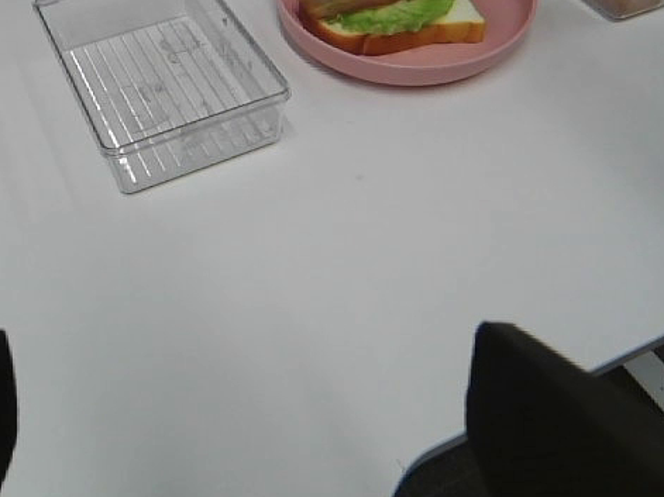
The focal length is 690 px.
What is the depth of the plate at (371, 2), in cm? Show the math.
Actual size ~ 20.3 cm
Endpoints: (277, 2), (536, 2)
Apparent size = 536 - 277 = 259 px
Depth = focal length * actual size / apparent size = 690 * 20.3 / 259 = 54.1 cm
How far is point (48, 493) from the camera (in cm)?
34.7
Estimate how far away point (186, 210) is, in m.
0.464
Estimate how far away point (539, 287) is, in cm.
41.7
